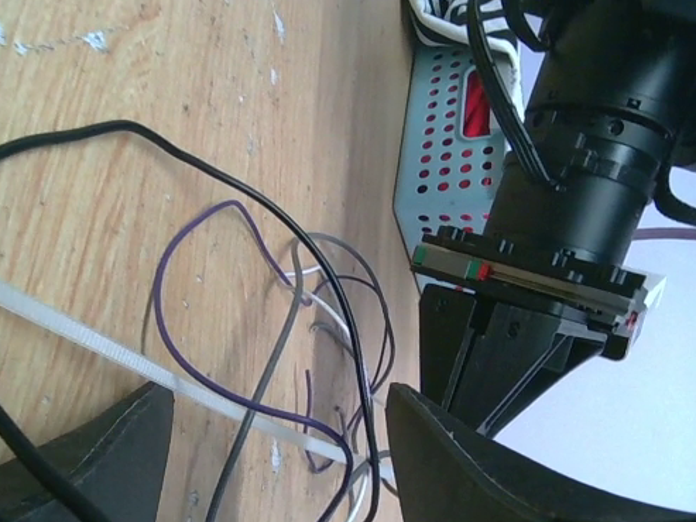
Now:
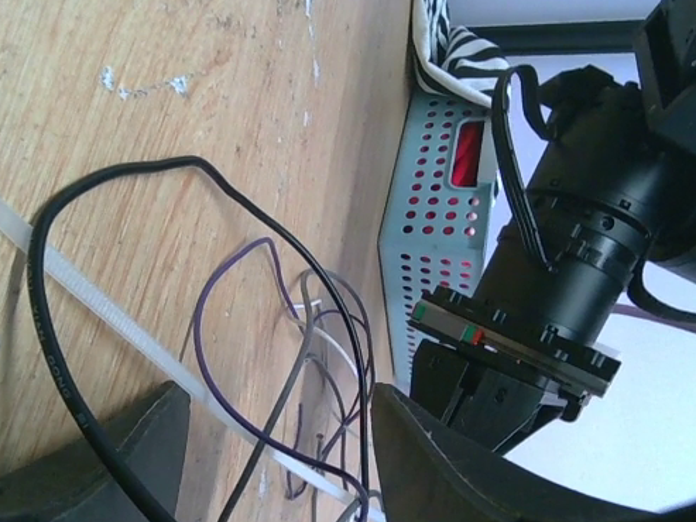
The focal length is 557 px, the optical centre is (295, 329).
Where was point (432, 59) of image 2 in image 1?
[433, 12]
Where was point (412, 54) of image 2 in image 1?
[407, 7]
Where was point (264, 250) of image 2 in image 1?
[236, 213]
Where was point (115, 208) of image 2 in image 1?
[29, 167]
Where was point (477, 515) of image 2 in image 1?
on the gripper
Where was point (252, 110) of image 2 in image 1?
[198, 67]
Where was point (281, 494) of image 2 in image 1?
[303, 468]
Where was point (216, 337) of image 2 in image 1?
[188, 304]
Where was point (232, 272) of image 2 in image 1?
[197, 236]
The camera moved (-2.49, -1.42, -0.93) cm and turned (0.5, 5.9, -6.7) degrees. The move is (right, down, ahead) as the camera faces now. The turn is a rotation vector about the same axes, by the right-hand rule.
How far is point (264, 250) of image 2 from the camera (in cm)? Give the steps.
In image 1: (236, 213)
Lens distortion: small
Without the rotation = (236, 213) rotated by (-0.5, -5.9, 6.7) degrees = (191, 207)
Shift in x = 191 − 264 = -73 px
Pixels from centre = 191 − 295 = -104 px
Depth = (focal length × move right − pixels from centre × move ahead) / shift = (557 × (-2.49) − (-104) × (-0.93)) / (-73) = (-1386.93 − 96.72) / (-73) = -1483.65 / (-73) = 20.3 cm
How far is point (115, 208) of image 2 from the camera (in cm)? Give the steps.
In image 1: (29, 167)
Lens distortion: small
Without the rotation = (29, 167) rotated by (-0.5, -5.9, 6.7) degrees = (-22, 129)
Shift in x = -22 − 115 = -137 px
Pixels from centre = -22 − 295 = -317 px
Depth = (focal length × move right − pixels from centre × move ahead) / shift = (557 × (-2.49) − (-317) × (-0.93)) / (-137) = (-1386.93 − 294.81) / (-137) = -1681.74 / (-137) = 12.3 cm
